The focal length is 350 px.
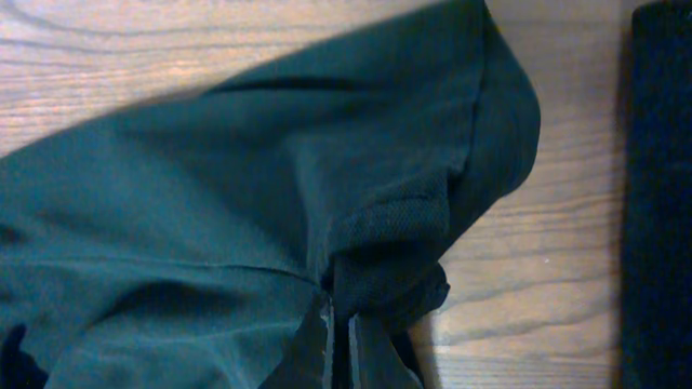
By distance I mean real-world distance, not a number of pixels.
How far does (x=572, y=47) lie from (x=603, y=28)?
17 mm

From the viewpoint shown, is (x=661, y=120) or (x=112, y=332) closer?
(x=661, y=120)

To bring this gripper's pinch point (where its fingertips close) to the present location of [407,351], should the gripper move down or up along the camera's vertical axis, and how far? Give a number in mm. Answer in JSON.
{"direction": "down", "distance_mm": 66}

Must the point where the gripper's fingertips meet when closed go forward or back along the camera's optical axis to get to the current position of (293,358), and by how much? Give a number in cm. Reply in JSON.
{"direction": "back", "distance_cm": 3.4}

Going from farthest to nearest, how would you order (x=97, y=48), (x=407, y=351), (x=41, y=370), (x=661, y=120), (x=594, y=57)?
(x=41, y=370), (x=97, y=48), (x=407, y=351), (x=594, y=57), (x=661, y=120)

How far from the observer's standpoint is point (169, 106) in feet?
0.774

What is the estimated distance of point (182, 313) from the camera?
0.242 metres

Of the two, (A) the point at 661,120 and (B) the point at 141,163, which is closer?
(A) the point at 661,120

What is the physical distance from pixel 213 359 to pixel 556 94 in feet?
0.905

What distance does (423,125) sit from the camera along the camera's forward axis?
0.208 meters

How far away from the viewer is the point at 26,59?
0.833 feet

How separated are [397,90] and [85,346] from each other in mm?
287

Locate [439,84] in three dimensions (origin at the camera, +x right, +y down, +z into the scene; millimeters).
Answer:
(57, -64, 206)

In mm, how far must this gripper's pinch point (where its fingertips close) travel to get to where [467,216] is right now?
133

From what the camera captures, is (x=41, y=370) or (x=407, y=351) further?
(x=41, y=370)

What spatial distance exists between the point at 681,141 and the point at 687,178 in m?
0.018

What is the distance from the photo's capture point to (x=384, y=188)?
20.8 cm

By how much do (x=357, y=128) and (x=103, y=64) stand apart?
0.186 m

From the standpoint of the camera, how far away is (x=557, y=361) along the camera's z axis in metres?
0.207

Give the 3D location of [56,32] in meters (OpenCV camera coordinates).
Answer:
(-0.204, -0.114, 0.248)

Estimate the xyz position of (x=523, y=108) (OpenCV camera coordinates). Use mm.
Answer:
(101, -47, 195)

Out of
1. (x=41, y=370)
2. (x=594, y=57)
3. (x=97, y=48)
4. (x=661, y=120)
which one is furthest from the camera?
(x=41, y=370)

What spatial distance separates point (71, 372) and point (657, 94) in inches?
16.13

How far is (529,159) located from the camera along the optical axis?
0.648 feet

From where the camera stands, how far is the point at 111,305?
25.4 centimetres

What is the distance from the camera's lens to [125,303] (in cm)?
25.2

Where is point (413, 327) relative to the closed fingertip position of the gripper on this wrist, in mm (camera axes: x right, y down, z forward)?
(45, 50, 126)
